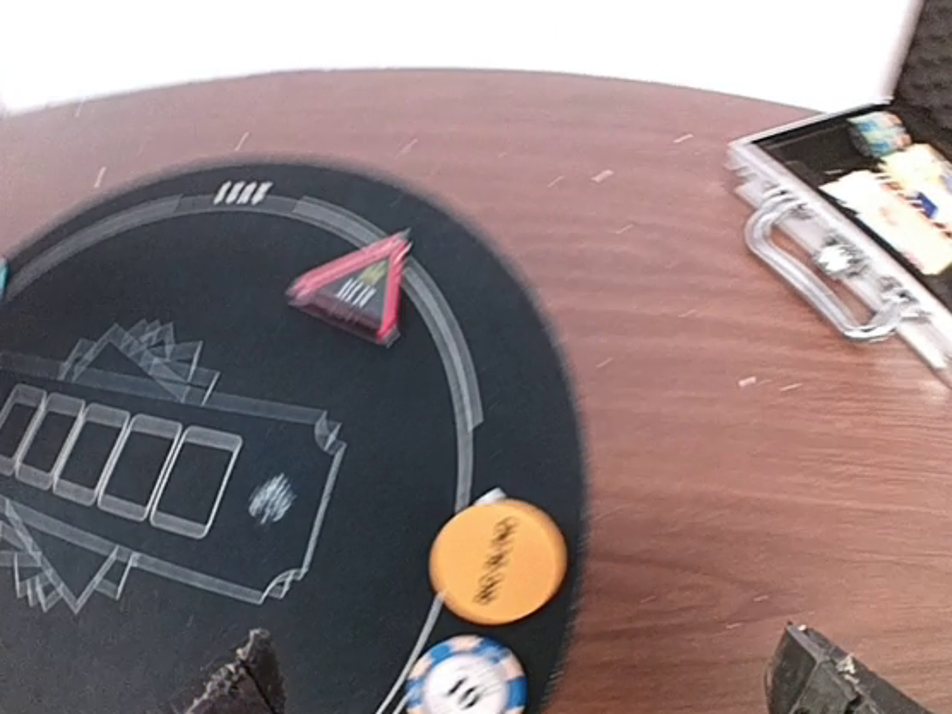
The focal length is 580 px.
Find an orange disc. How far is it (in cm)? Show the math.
Location: (500, 553)
Endpoints: (430, 562), (565, 562)
Span in the image = 565 − 430 = 135 px
True span ≈ 5.2 cm
Depth = focal length × true span / span in the image = 580 × 5.2 / 135 = 22.3 cm
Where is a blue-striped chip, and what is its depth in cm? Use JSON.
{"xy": [466, 687], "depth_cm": 18.1}
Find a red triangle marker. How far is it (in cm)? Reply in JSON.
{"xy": [351, 291], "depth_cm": 28.9}
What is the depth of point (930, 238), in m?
0.31
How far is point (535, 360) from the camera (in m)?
0.27
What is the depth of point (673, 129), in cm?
40.6
